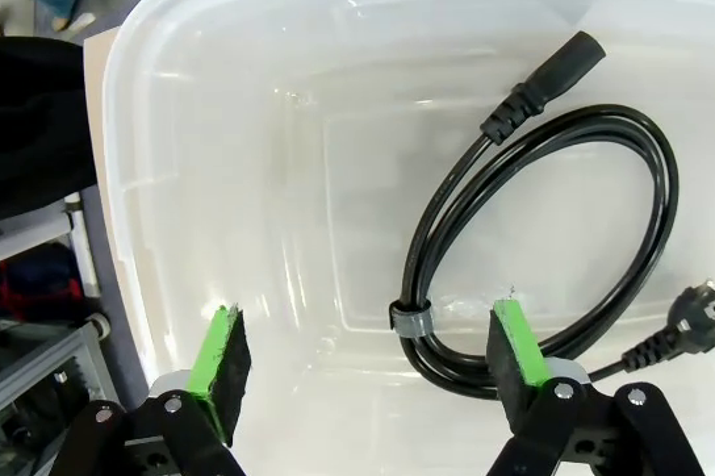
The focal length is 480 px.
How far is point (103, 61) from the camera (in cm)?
25.6
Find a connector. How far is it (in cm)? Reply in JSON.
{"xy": [555, 78], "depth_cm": 18.3}
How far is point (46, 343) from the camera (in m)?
1.12
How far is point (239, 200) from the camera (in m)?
0.21
